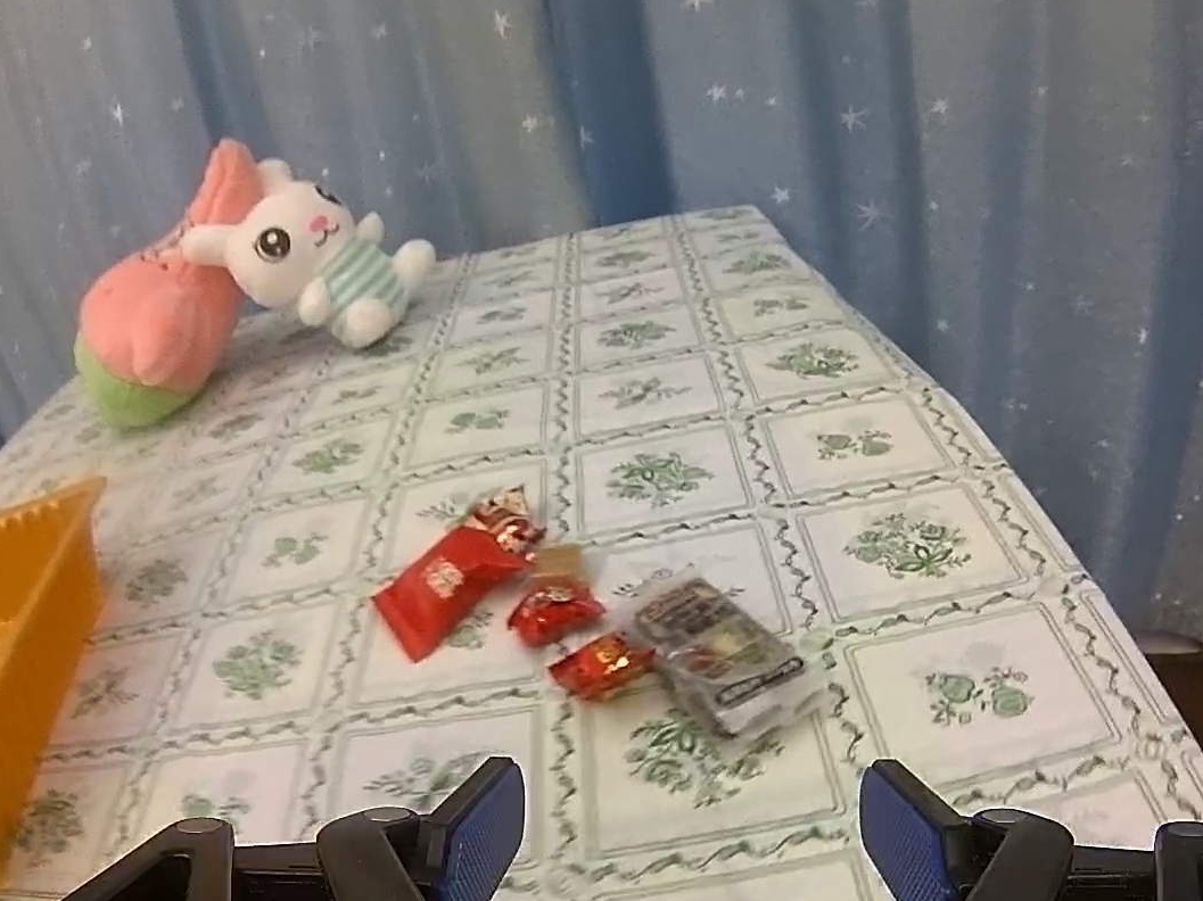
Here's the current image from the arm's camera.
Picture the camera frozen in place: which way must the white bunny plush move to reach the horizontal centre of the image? right
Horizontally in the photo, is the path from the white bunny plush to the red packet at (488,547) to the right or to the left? right
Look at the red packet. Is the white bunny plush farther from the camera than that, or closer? farther
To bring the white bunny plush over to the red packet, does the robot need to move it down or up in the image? down
